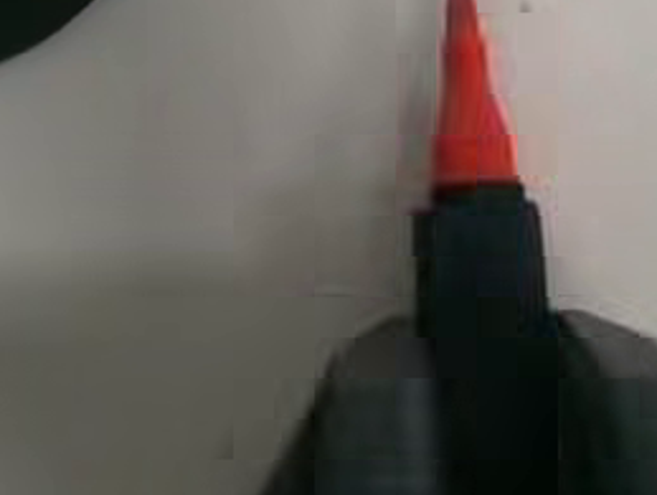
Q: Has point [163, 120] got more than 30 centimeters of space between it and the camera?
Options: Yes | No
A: No
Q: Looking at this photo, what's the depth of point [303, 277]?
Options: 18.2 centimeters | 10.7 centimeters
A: 10.7 centimeters
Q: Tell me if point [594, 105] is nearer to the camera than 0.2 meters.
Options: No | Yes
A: Yes
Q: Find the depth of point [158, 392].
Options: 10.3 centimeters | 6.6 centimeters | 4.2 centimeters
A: 10.3 centimeters
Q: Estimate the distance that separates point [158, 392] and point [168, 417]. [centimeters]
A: 0.3 centimeters.
